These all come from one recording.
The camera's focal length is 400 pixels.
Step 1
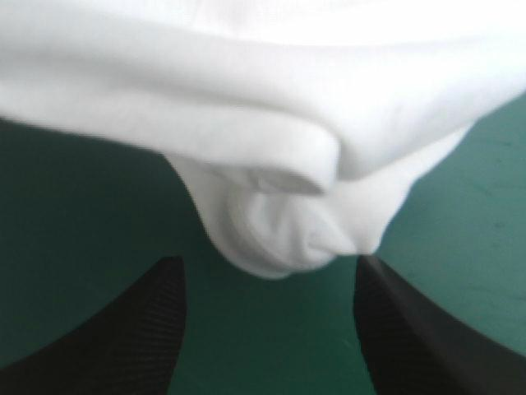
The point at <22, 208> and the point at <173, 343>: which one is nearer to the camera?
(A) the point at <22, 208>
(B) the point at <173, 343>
(B) the point at <173, 343>
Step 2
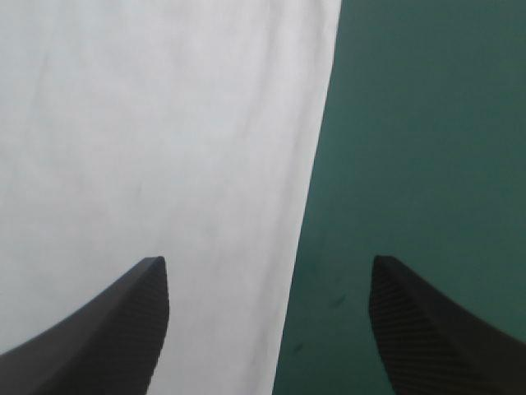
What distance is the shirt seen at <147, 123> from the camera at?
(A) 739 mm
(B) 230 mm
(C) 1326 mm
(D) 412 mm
(B) 230 mm
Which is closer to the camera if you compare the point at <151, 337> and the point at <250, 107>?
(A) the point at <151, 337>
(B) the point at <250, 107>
(A) the point at <151, 337>
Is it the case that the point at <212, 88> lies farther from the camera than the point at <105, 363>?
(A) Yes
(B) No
(A) Yes
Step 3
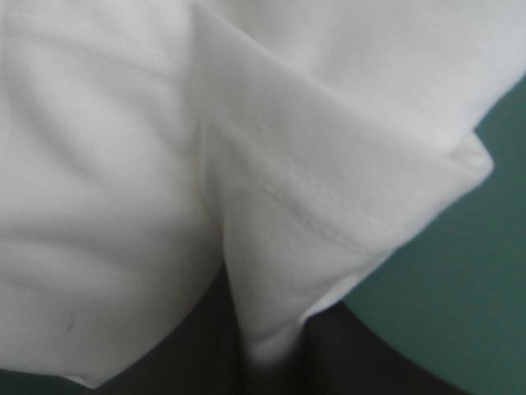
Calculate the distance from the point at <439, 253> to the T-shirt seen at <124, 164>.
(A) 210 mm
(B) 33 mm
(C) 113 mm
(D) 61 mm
(C) 113 mm
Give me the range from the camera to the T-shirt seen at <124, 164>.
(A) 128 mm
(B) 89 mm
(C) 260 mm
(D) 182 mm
(A) 128 mm
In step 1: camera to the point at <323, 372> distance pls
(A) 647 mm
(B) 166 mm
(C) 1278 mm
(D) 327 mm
(B) 166 mm
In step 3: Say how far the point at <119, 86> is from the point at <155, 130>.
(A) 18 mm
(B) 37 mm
(A) 18 mm
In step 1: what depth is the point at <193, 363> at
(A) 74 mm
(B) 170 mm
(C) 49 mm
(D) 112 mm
(B) 170 mm
